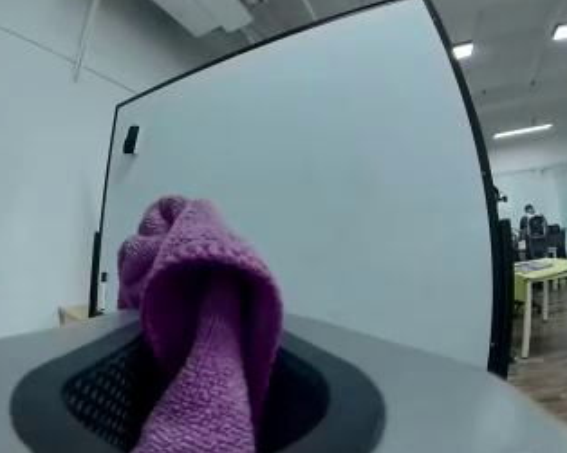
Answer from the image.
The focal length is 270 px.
What depth does the camera see point (67, 188) at? -> 109.7 cm.
Say which is nearer to the lens: point (20, 298) or point (69, 192). -> Point (20, 298).
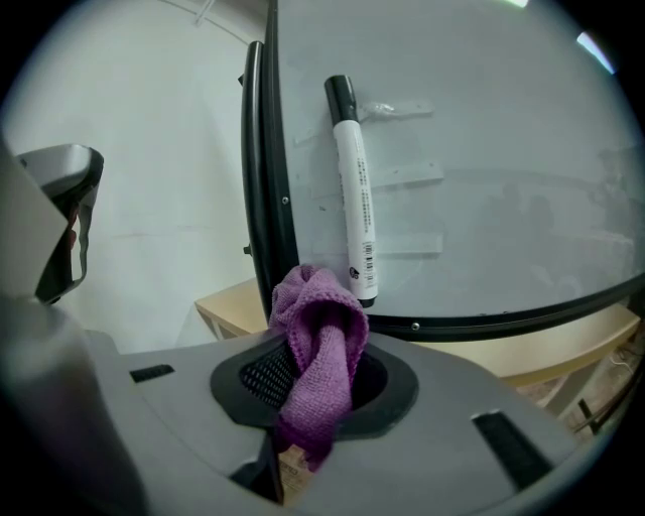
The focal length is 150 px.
What depth does the camera see point (330, 114) at? -> 7.7 cm.
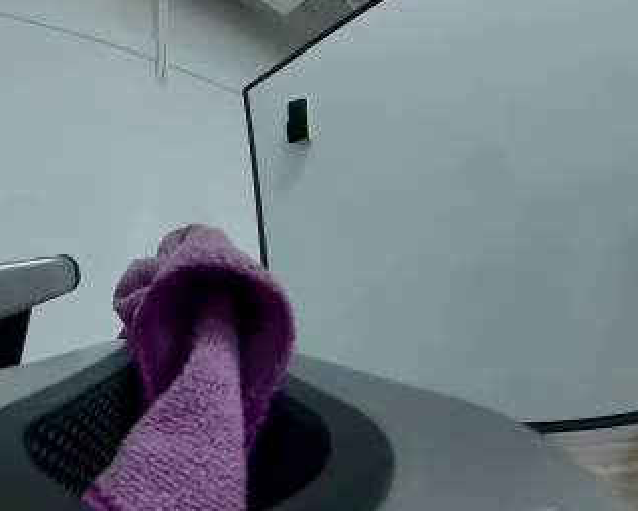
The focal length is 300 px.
What depth does the camera see point (295, 221) at? -> 74.9 cm.
